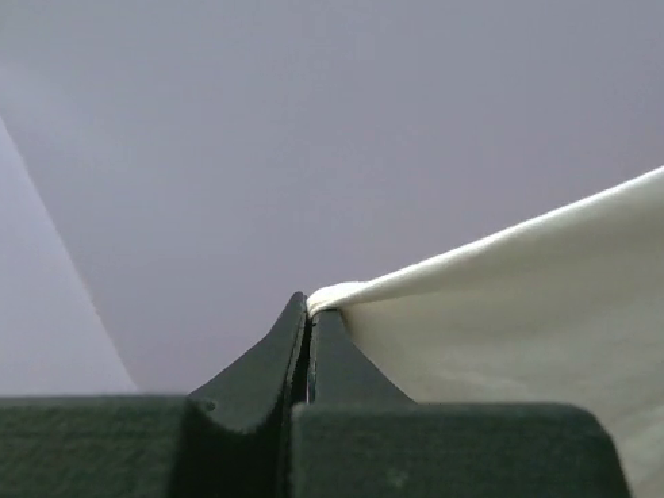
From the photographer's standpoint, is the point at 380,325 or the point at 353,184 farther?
the point at 353,184

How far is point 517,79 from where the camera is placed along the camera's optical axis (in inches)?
29.98

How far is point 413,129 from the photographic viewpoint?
0.764 metres

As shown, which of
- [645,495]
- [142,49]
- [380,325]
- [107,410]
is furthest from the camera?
[142,49]

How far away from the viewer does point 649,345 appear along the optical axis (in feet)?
0.603

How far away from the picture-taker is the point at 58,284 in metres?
0.751

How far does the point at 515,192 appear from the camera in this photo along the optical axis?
0.790 metres

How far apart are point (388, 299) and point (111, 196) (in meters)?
0.717

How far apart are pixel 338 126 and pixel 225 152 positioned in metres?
0.166

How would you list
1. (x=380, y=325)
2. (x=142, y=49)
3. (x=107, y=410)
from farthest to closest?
(x=142, y=49)
(x=380, y=325)
(x=107, y=410)

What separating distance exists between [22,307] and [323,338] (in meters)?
0.692

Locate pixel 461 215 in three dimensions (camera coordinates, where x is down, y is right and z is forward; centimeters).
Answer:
(-5.0, 19.4, 79.0)

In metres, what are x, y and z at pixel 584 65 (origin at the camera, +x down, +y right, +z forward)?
(-0.269, 0.372, 0.766)

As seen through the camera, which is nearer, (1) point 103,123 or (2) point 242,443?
(2) point 242,443

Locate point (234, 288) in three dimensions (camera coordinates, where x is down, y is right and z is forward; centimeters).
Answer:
(5.9, -14.4, 78.7)

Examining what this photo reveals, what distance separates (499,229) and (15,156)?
2.404ft

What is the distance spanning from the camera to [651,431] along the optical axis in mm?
197

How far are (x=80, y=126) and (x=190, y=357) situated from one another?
1.227ft

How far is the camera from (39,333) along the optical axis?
68.4 centimetres

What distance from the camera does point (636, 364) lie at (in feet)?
0.610

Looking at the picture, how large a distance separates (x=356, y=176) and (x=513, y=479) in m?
0.749

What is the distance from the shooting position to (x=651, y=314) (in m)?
0.178

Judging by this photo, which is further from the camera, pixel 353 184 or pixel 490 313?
pixel 353 184
